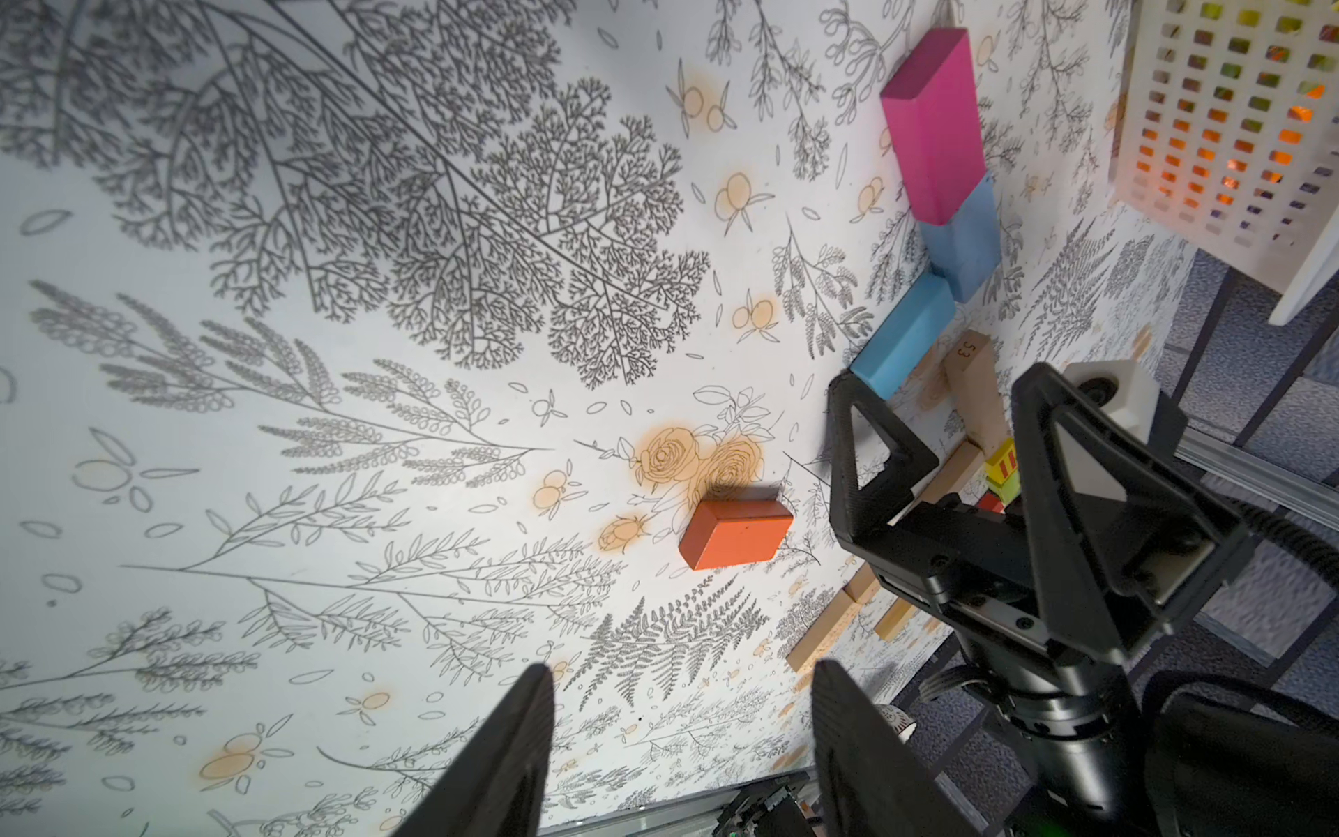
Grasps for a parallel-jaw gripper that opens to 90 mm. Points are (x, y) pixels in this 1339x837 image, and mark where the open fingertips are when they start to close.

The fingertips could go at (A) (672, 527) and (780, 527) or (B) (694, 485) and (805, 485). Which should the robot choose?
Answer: A

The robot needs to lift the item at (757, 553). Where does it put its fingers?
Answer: [[695, 583], [776, 466]]

